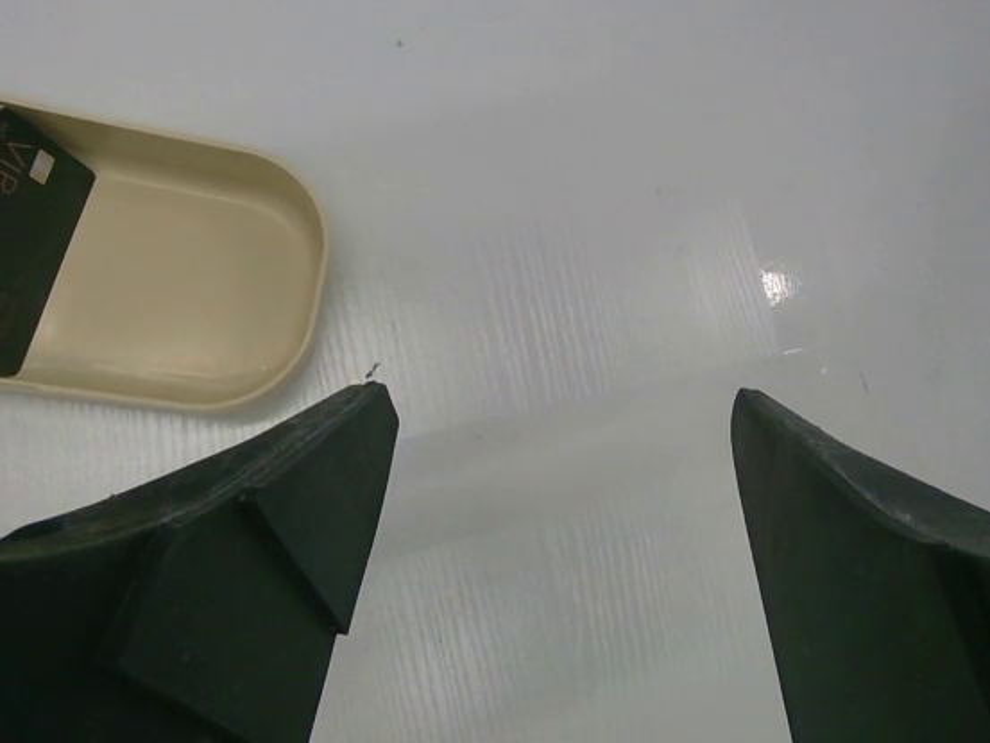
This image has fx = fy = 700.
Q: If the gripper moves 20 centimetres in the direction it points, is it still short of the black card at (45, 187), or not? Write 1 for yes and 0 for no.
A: 0
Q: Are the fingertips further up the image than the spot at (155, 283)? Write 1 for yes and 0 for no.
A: 0.
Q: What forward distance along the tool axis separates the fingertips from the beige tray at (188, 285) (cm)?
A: Close to 10.9 centimetres.
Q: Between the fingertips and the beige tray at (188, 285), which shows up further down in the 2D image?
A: The fingertips are further down in the 2D image.
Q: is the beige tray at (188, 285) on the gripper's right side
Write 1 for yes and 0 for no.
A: 0
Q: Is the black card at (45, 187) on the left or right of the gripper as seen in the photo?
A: The answer is left.
